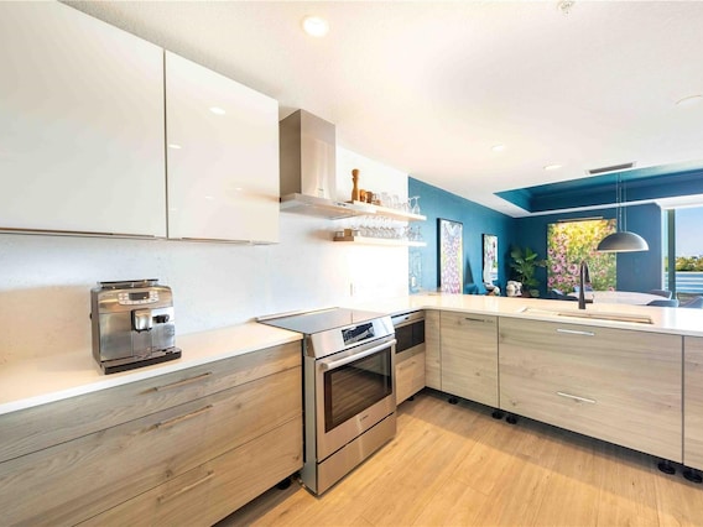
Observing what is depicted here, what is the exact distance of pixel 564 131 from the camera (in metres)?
2.40

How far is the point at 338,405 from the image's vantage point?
5.93 ft

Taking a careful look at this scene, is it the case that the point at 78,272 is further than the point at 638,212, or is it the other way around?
the point at 638,212

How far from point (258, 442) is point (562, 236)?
6.81 meters

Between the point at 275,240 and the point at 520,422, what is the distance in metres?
2.38

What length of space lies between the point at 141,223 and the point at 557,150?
11.0 feet

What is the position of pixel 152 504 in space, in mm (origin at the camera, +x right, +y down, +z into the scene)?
(-796, 970, 1251)

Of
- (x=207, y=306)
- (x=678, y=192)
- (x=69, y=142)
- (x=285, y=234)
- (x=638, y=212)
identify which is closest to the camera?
(x=69, y=142)

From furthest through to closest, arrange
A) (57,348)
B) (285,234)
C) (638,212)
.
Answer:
(638,212), (285,234), (57,348)

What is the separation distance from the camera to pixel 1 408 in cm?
96

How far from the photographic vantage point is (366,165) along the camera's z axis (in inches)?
120

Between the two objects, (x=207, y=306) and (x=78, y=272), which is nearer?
(x=78, y=272)

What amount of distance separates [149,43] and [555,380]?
3.07 metres

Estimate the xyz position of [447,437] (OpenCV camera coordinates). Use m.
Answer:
(0.72, 1.29, 2.22)

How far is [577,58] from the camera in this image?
5.03 ft

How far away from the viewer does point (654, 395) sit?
1.73 metres

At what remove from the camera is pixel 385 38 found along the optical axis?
4.71ft

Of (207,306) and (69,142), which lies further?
(207,306)

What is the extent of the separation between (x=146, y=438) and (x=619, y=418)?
8.56 ft

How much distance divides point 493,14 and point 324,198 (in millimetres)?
1307

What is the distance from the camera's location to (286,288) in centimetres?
238

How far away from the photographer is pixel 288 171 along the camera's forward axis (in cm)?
217

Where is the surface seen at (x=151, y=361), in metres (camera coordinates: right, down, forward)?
(-0.83, 0.41, 1.30)
